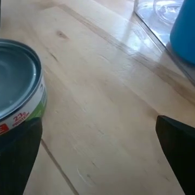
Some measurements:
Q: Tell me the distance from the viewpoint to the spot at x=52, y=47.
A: about 196mm
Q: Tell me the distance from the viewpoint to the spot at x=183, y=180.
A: about 86mm
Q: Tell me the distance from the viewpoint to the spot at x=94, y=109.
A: about 147mm
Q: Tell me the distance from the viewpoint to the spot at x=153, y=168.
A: about 121mm
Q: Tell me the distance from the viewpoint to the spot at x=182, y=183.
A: about 87mm
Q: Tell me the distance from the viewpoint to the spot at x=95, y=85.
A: about 164mm
